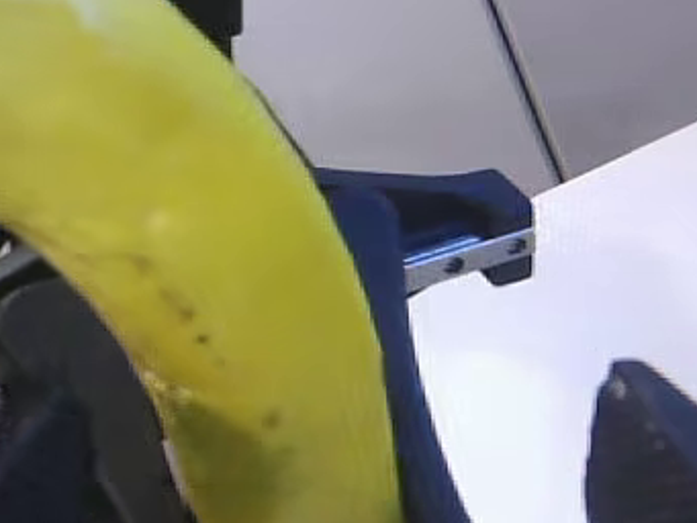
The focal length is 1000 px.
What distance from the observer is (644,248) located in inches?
27.12

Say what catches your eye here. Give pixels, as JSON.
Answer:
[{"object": "banana", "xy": [95, 201]}]

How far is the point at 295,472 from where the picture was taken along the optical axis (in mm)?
128

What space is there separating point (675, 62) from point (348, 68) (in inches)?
17.64

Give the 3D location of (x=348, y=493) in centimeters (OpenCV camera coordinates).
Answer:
(0.0, 3.0, 13.3)

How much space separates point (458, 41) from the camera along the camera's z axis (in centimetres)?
125.1

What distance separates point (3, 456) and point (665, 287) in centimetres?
60.2

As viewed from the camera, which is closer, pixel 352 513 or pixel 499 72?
pixel 352 513

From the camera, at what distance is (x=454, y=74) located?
1.27m

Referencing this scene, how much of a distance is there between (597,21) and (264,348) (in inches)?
49.35

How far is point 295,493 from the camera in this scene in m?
0.13

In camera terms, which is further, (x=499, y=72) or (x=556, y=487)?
(x=499, y=72)

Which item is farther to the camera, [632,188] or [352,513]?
[632,188]

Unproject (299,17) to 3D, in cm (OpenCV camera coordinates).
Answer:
(-6.0, -30.0, 121.3)

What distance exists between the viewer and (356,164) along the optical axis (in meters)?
1.31

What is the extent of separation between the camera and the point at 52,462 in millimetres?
105

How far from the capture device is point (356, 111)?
1.28 metres

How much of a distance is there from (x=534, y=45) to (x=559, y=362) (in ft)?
2.41
